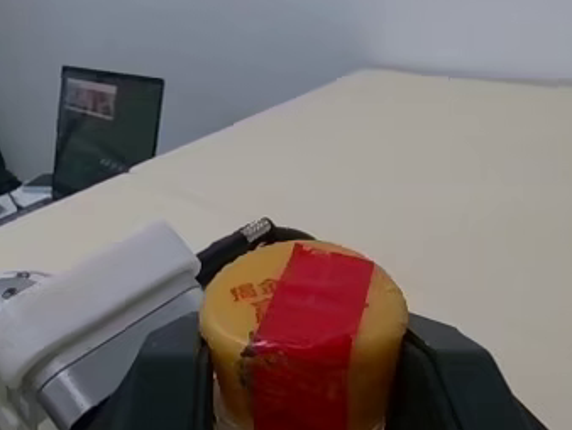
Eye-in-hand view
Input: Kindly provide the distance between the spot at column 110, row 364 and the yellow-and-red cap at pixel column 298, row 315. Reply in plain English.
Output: A string stretched from the spot at column 110, row 364 to the yellow-and-red cap at pixel column 298, row 315 would measure 54 millimetres.
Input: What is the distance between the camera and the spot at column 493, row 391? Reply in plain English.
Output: The camera depth at the spot at column 493, row 391 is 72 millimetres.
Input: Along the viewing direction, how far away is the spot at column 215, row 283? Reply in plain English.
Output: The camera depth at the spot at column 215, row 283 is 91 millimetres.
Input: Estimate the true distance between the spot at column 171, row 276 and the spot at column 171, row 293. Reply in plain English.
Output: A string stretched from the spot at column 171, row 276 to the spot at column 171, row 293 would measure 3 millimetres.
